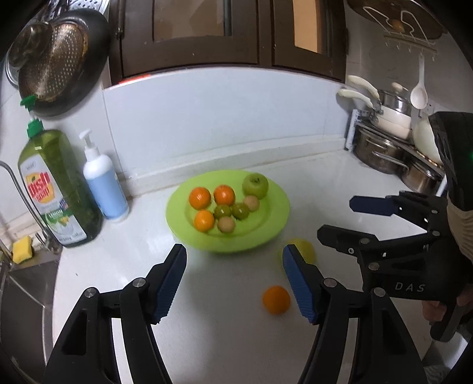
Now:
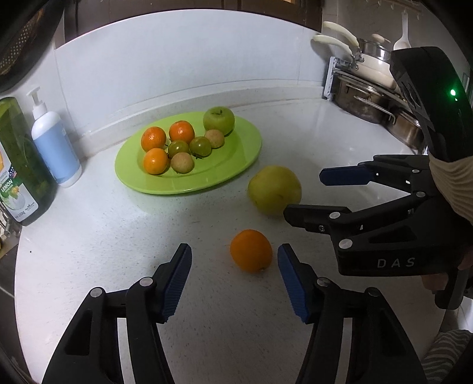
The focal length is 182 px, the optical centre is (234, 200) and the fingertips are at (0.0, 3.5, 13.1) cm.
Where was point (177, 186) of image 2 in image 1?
[222, 245]
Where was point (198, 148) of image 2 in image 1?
[239, 213]
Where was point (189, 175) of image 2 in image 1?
[232, 236]
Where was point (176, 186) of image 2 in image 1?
[221, 245]
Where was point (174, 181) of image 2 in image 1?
[220, 240]
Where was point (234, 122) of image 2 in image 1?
[268, 188]
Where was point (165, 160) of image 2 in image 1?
[212, 220]
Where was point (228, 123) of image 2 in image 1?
[264, 190]
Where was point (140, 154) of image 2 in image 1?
[188, 208]
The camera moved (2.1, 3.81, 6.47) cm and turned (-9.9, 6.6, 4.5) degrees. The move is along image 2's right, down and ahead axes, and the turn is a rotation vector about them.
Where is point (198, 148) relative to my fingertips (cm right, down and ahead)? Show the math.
In image 1: (239, 213)
Lens distortion: too large to triangulate
Depth by eye: about 22.8 cm
Right of the camera: about -4.7 cm
Down from the camera: about -6.9 cm
Offset = (right, down, depth) - fingertips = (-4.7, -6.9, 22.8) - (0.0, 3.5, 13.1) = (-4.7, -10.4, 9.7) cm
Between the fingers? no
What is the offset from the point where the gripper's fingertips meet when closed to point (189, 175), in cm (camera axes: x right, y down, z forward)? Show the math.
In image 1: (232, 236)
Lens distortion: small
With the camera's turn undone = (232, 236) rotated by (9.9, -6.6, -4.5) degrees = (213, 205)
Disparity in y = 205 - 175 = 30 px
Pixels from centre = 205 - 200 = 5 px
Depth = (focal length * move down - pixels from centre * move ahead) / disparity = (182 * 3.81 - 5 * 6.47) / 30 = (693.42 - 32.35) / 30 = 661.07 / 30 = 22.0 cm
Right of the camera: about -5.6 cm
Down from the camera: about -3.1 cm
Offset = (right, down, depth) - fingertips = (-5.6, -3.1, 22.0) - (0.0, 3.5, 13.1) = (-5.6, -6.6, 8.9) cm
Between the fingers? no
